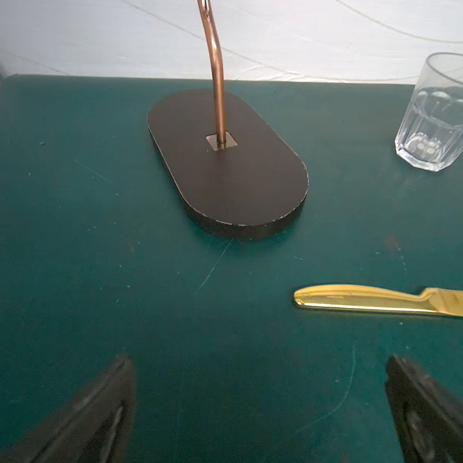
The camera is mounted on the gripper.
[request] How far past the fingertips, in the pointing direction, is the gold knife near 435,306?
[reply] roughly 8.1 centimeters
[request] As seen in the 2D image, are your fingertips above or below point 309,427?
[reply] above
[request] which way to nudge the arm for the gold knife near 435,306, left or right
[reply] right
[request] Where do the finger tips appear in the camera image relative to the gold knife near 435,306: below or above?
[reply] below
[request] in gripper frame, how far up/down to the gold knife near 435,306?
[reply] 4.6 centimeters down
